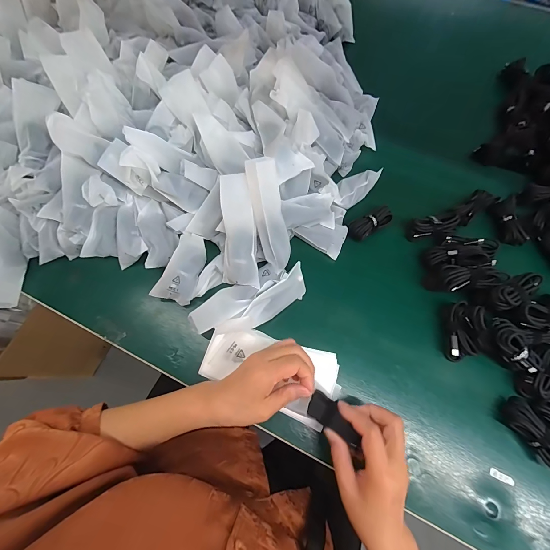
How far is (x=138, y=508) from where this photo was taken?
227 millimetres

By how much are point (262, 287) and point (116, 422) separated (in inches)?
9.17

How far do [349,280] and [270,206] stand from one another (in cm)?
18.2

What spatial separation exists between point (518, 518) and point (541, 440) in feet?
0.308

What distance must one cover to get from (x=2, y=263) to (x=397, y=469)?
1.878 ft

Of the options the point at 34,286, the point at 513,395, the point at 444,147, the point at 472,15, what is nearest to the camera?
the point at 513,395

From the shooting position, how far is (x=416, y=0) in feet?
2.004

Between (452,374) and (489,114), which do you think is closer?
(452,374)

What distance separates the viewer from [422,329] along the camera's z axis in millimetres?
410

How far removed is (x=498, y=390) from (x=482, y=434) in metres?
0.064

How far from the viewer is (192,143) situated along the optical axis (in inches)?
17.47

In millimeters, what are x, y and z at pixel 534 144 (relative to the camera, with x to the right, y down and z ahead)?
(428, -216, 468)

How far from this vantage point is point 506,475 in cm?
34.7

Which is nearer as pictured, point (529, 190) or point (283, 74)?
point (283, 74)

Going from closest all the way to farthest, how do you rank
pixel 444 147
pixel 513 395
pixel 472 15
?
pixel 513 395
pixel 444 147
pixel 472 15

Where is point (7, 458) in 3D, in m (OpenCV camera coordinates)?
(-0.244, 0.167, 0.258)

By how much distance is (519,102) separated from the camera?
508mm

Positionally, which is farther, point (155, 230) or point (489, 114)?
point (489, 114)

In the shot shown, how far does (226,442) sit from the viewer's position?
1.327 ft

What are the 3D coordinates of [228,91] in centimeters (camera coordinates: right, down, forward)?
(-7.2, -28.3, 43.8)

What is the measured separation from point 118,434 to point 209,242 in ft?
0.889

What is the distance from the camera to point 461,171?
50.7 cm

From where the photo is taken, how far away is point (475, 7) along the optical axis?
1.987 feet
